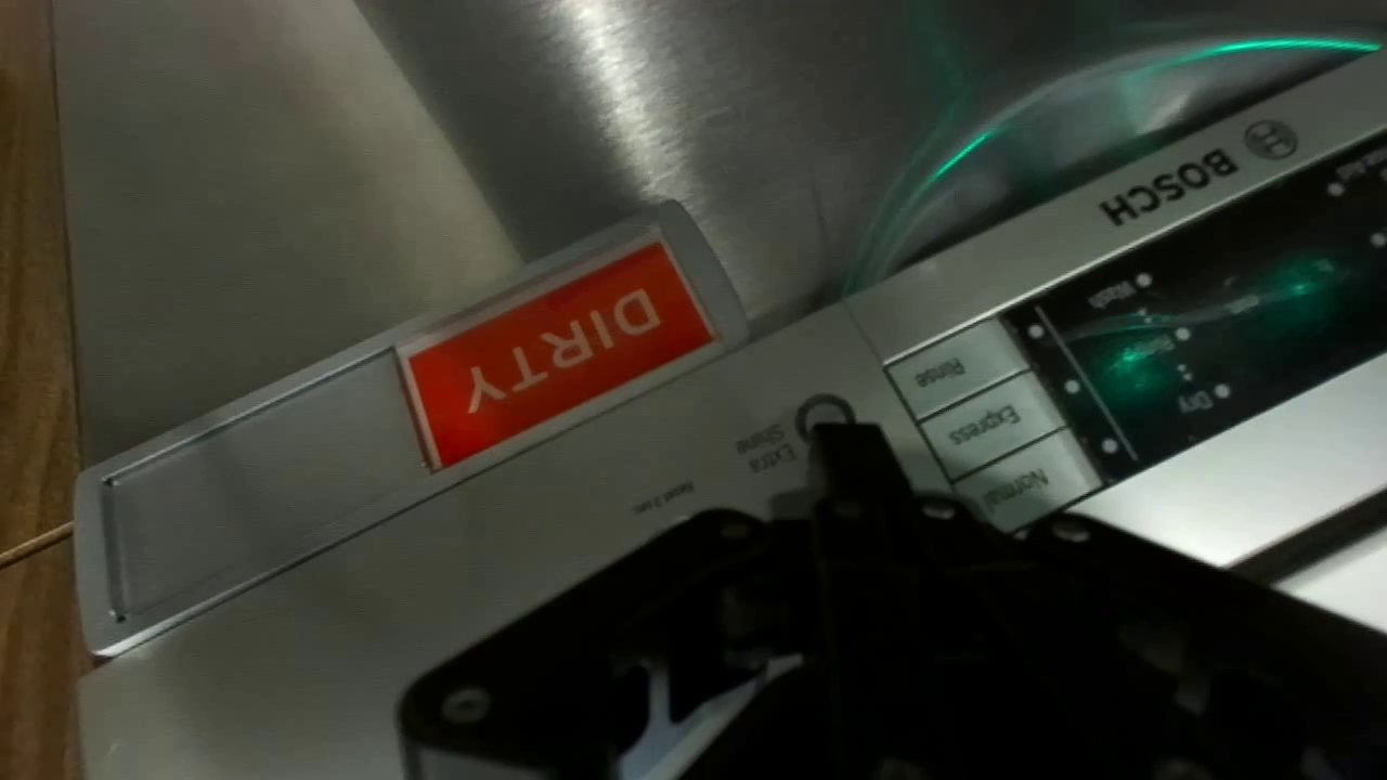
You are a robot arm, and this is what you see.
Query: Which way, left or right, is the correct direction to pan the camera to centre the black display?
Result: right
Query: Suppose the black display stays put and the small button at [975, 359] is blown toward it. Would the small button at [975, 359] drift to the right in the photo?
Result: yes
